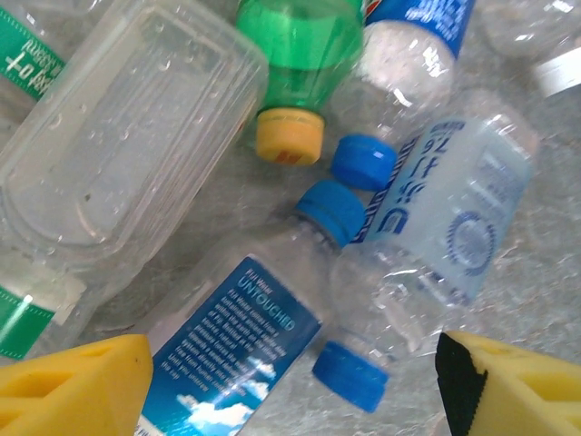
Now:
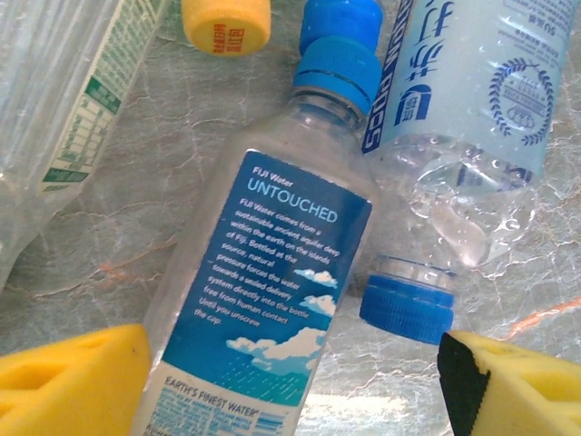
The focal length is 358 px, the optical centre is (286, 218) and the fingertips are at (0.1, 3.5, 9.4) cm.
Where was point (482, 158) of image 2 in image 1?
[432, 275]
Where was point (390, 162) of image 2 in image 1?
[368, 256]
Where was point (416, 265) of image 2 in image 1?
[365, 342]
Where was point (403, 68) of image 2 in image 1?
[394, 191]
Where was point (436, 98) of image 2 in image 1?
[410, 222]
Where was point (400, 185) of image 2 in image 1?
[370, 277]
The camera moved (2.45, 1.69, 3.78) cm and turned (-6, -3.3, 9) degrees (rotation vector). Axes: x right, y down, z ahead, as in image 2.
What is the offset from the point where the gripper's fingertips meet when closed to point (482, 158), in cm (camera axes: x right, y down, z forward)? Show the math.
Match in image 1: (432, 275)
Lens distortion: small
Corrected for the turn = (432, 275) rotated by (6, 3.3, -9) degrees = (460, 213)
Disparity in y = 213 - 158 = 55 px
Pixels from centre = 213 - 218 = -5 px
Depth = (focal length × move down - pixels from centre × move ahead) / disparity = (358 × 1.69 - (-5) × 3.78) / 55 = (605.02 - (-18.9)) / 55 = 623.92 / 55 = 11.3 cm
Right of the camera = (x - centre x) × depth / focal length = (482 - 286) × 11.3 / 358 = 6.2 cm
Down from the camera = (y - centre y) × depth / focal length = (158 - 218) × 11.3 / 358 = -1.9 cm
Offset = (right, down, depth) - fingertips = (6.2, -1.9, 11.3) - (0.1, 3.5, 9.4) = (6.1, -5.4, 1.9) cm
Between the fingers? no
